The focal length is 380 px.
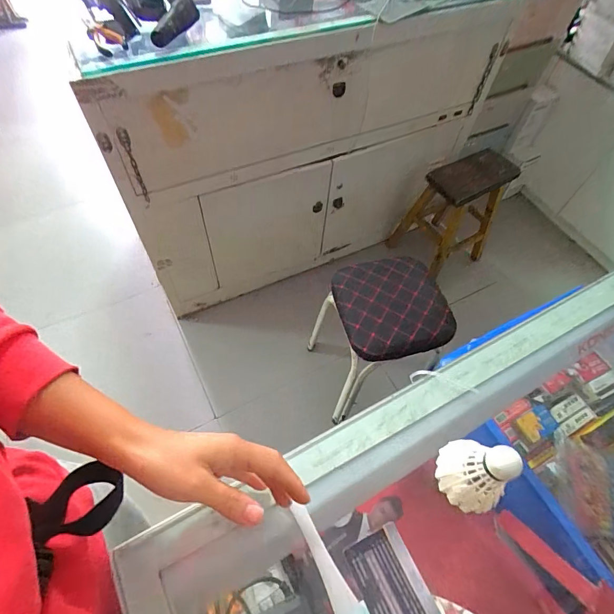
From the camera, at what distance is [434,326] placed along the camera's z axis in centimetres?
93.7

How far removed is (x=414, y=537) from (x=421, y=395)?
18.1cm

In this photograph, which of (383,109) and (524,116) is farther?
(524,116)

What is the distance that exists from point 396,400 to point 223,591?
242mm

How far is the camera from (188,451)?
0.919 ft

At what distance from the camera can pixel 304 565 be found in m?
0.508

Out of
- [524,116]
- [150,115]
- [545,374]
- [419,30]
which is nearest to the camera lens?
[545,374]

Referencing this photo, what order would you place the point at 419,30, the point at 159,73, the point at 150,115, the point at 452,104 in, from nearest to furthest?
the point at 159,73 < the point at 150,115 < the point at 419,30 < the point at 452,104

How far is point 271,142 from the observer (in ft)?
3.341

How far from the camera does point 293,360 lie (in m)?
1.416

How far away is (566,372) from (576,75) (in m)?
1.415

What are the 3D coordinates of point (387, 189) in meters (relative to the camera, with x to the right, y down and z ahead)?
(0.294, -0.429, 1.404)

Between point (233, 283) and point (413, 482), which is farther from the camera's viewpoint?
point (233, 283)

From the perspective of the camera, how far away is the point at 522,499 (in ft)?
1.720

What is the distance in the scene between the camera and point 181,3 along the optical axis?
79.1 cm

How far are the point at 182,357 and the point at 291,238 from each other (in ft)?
1.963

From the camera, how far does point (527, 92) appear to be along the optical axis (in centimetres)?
153.3

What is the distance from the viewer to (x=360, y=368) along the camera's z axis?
985 millimetres

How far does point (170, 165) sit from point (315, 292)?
68.9cm

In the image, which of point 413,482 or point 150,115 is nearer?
point 413,482

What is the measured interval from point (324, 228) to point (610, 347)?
918mm

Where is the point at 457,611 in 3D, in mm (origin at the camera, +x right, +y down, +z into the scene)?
(126, 256, 322)

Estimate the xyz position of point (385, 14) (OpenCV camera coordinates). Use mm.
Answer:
(189, -707, 927)
